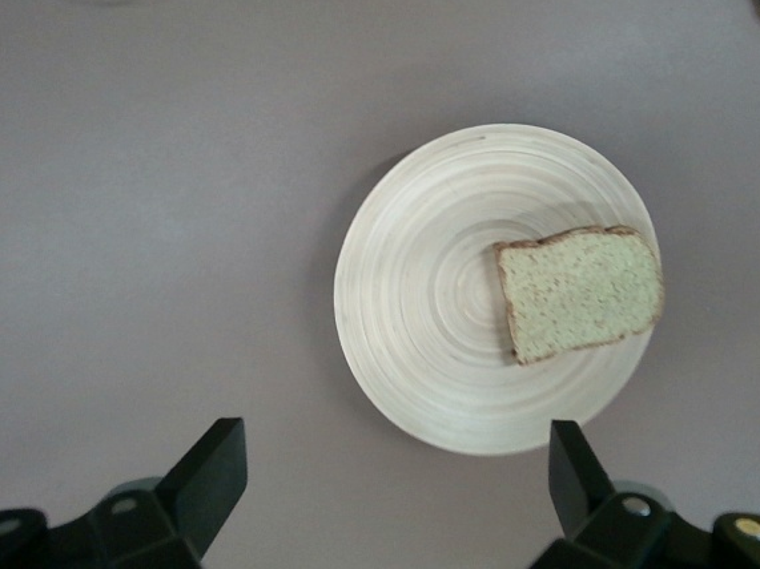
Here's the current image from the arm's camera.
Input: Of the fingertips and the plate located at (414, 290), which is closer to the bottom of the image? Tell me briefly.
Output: The fingertips are closer to the bottom edge than the plate located at (414, 290).
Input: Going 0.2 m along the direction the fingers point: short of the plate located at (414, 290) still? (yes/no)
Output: Yes.
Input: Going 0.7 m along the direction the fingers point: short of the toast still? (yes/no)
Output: No.
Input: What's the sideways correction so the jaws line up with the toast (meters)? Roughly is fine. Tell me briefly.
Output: Roughly 0.15 m right for the toast.
